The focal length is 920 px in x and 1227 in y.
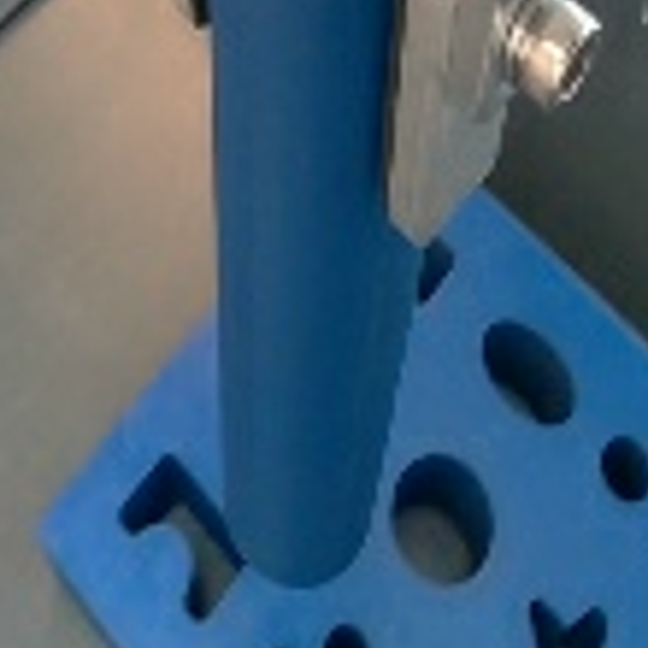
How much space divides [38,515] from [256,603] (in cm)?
12.3

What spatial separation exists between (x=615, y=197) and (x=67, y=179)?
288 millimetres

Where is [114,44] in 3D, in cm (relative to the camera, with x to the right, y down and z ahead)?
(-12.3, -12.4, 53.0)

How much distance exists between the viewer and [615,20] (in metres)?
0.421

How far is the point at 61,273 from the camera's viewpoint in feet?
1.563

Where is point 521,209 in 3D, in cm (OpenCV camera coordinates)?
(10.7, -4.8, 50.6)

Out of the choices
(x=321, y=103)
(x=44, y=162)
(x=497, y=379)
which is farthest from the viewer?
(x=44, y=162)

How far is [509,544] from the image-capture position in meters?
0.389

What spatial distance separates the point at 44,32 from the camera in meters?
0.531

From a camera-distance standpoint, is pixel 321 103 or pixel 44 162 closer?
pixel 321 103

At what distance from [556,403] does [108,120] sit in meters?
0.267

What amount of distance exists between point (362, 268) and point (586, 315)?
293 mm

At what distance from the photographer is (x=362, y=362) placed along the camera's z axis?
6.96 inches

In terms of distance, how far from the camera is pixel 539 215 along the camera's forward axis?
499mm

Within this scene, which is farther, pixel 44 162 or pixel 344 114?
pixel 44 162

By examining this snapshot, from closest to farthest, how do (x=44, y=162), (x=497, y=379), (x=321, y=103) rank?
(x=321, y=103), (x=497, y=379), (x=44, y=162)

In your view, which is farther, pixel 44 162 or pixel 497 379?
pixel 44 162

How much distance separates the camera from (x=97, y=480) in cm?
38.8

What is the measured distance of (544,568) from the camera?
386 millimetres

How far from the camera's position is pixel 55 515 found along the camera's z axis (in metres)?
0.382

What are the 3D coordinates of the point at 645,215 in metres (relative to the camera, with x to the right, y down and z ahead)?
(0.157, -0.040, 0.454)

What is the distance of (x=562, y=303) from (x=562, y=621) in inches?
4.31
